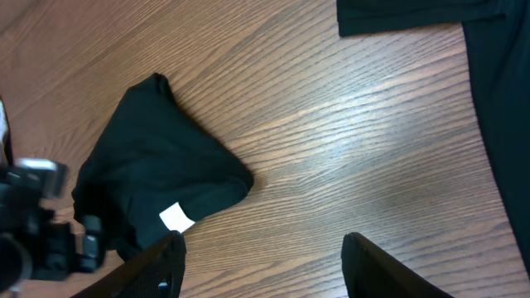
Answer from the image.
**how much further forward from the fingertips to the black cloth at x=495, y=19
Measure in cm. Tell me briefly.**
Approx. 19 cm.

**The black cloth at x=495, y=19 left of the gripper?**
no

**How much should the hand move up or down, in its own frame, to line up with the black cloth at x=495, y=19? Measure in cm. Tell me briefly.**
About 8 cm up.

